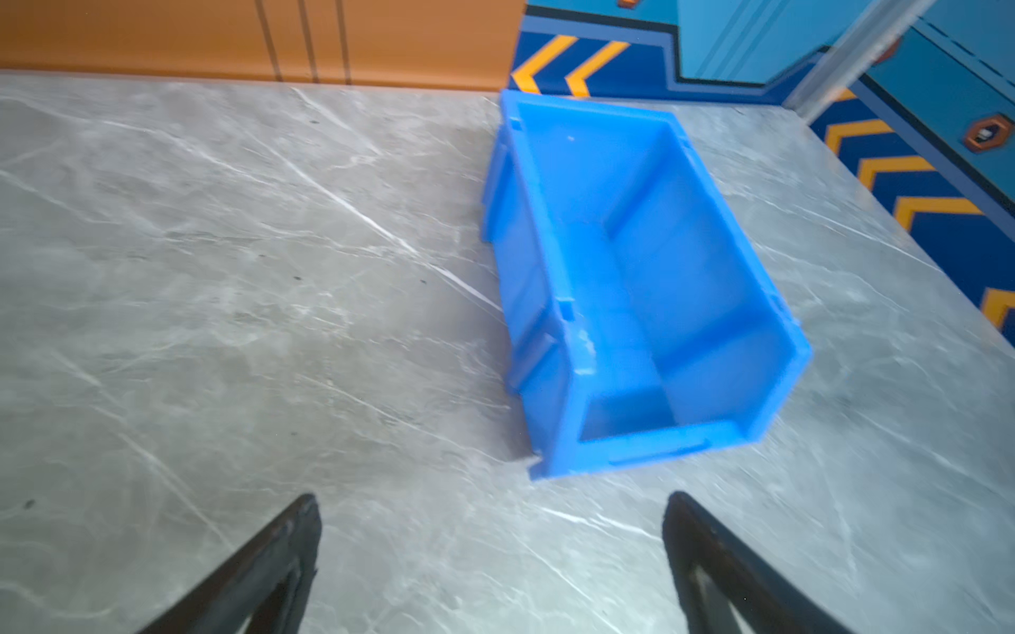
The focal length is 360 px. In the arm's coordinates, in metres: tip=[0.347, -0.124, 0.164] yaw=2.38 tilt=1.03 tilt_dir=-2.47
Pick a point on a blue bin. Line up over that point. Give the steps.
Blue bin: pixel (661, 351)
Going straight down, the gripper lands at: (441, 533)
Offset right in the picture ≈ 0.173 m
Offset up in the picture ≈ 0.125 m
Picture right, in the arm's axes = (cos(yaw), sin(yaw)) = (cos(2.38), sin(2.38)) = (-0.724, 0.690)
Picture up, in the arm's axes = (-sin(yaw), cos(yaw)) = (-0.690, -0.724)
Move = offset right × picture right + offset up × picture up = 0.173 × (-0.724, 0.690) + 0.125 × (-0.690, -0.724) = (-0.212, 0.029) m
Goal = tip + move = (0.347, -0.124) + (-0.212, 0.029) = (0.135, -0.095) m
Length of the move = √((-0.212)² + 0.029²) = 0.214 m
Already lined up (within 0.02 m)? 0.214 ≥ 0.02, so no
